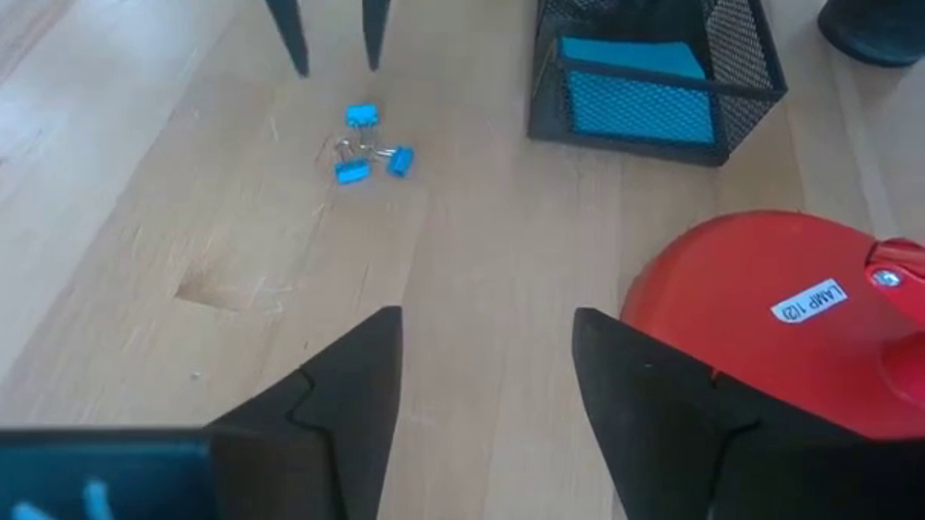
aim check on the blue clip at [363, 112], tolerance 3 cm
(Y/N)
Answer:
N
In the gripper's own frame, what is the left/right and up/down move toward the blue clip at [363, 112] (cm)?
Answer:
left 4.7 cm, up 3.5 cm
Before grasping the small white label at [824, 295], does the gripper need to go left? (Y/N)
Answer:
N
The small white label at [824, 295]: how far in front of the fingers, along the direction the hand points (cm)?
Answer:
8.6 cm
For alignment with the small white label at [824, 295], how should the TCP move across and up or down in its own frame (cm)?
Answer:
right 14.7 cm, down 2.9 cm
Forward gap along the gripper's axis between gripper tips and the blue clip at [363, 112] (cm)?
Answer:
17.5 cm
